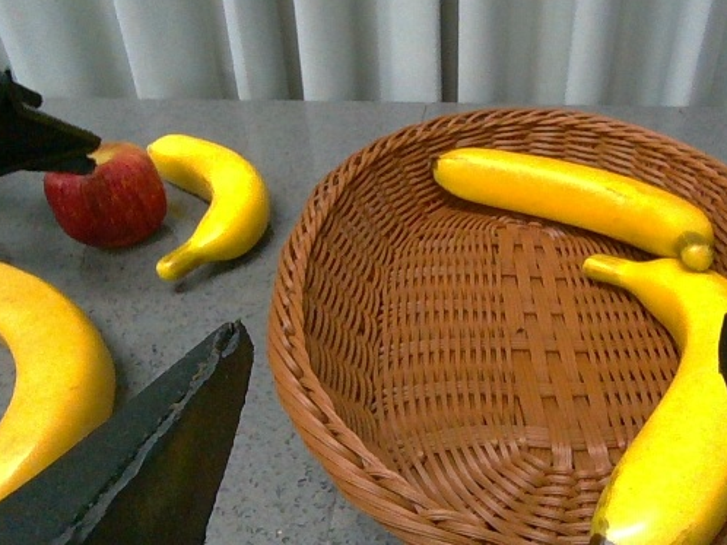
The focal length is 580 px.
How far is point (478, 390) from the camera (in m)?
0.271
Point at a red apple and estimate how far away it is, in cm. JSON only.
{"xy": [110, 208], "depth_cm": 36.7}
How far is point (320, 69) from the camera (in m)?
0.631
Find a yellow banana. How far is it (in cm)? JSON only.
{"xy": [64, 370], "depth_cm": 25.3}
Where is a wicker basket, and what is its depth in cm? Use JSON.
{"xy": [467, 383], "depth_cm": 27.4}
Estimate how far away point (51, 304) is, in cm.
29.6
